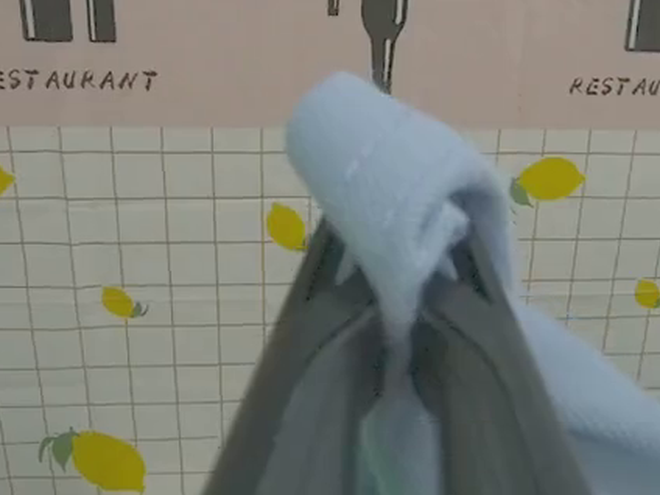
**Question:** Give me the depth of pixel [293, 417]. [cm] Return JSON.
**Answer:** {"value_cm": 7.1}

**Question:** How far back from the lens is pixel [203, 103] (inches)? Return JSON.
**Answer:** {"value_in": 29.8}

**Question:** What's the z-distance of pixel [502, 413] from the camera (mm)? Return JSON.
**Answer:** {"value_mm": 69}

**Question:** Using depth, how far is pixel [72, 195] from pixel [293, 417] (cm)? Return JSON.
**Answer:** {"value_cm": 77.1}

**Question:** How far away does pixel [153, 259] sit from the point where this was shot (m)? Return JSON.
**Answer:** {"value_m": 0.832}

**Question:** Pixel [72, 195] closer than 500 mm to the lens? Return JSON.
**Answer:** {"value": false}

